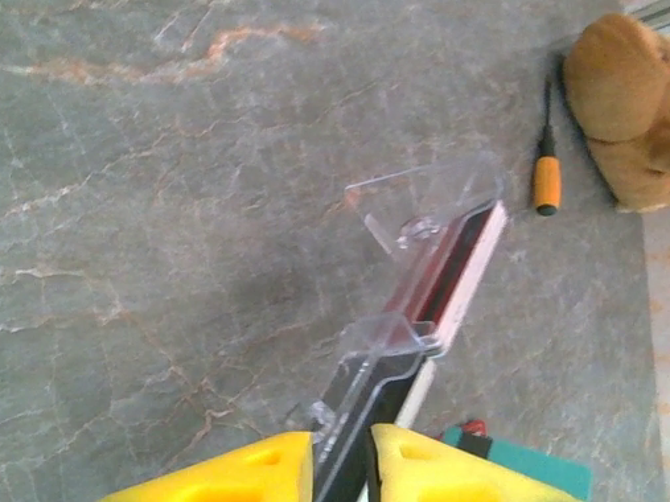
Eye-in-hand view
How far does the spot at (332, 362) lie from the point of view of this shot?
roughly 0.297 meters
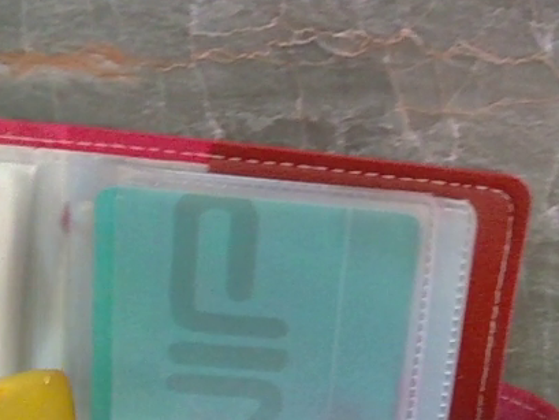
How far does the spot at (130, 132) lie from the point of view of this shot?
roughly 0.098 meters
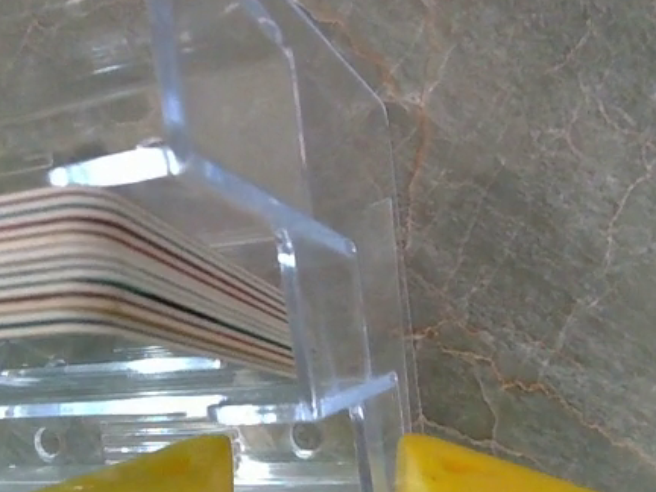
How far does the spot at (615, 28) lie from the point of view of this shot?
roughly 0.121 meters
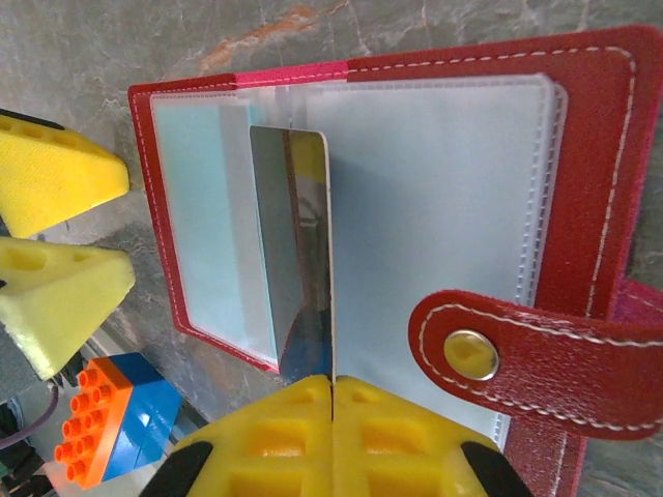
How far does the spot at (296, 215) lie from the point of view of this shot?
roughly 0.108 meters
